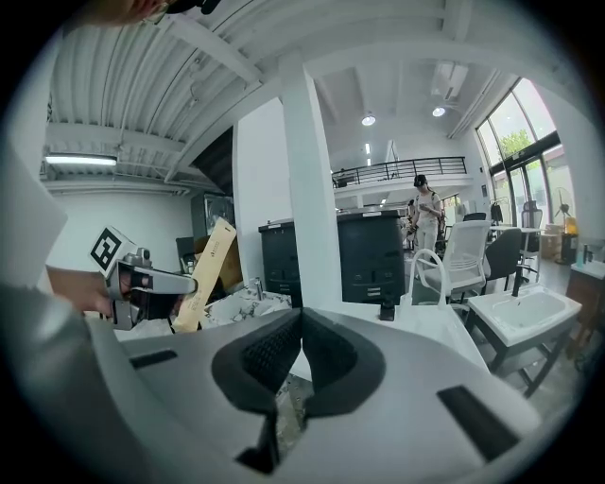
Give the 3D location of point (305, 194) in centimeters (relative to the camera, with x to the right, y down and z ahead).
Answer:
(2.1, -26.8, 81.2)

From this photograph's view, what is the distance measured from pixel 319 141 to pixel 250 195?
1.034m

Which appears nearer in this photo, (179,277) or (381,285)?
(179,277)

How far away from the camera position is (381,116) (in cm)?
403.7

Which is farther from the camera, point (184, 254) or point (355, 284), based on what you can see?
point (184, 254)

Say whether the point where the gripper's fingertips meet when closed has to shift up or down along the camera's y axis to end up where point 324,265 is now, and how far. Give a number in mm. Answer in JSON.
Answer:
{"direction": "down", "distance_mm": 93}

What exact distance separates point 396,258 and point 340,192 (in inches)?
204.71

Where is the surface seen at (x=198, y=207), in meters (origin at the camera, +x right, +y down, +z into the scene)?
(-1.614, -0.509, 1.927)

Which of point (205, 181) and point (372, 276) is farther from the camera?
point (205, 181)

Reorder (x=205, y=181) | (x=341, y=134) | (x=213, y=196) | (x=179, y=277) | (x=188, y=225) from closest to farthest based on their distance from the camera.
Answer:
1. (x=179, y=277)
2. (x=213, y=196)
3. (x=205, y=181)
4. (x=188, y=225)
5. (x=341, y=134)

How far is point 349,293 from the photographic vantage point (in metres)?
1.044

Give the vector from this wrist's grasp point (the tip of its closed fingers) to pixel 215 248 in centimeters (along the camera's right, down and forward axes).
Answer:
(-14.1, -3.9, 11.4)

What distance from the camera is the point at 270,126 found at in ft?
6.158

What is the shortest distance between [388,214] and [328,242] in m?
0.499

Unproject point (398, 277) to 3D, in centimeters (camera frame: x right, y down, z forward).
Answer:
(74.2, 29.0, 96.3)

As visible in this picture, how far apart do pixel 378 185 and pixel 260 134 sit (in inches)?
194.64

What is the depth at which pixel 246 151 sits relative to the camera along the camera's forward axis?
4.817 ft

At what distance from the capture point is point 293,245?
4.126ft

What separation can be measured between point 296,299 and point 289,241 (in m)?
0.547

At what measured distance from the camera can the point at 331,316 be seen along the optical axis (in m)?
0.092

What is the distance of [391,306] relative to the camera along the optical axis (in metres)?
0.567

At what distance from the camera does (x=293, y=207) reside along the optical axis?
2.813 ft

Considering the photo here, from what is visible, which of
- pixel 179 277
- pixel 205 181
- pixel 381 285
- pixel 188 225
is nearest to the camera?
pixel 179 277

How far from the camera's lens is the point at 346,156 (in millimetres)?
5335

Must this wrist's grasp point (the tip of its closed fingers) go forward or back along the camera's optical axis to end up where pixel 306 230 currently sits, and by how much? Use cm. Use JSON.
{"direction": "forward", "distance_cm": 72.9}

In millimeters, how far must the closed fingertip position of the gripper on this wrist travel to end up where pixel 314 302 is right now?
834

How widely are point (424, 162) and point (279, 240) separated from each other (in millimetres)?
6518
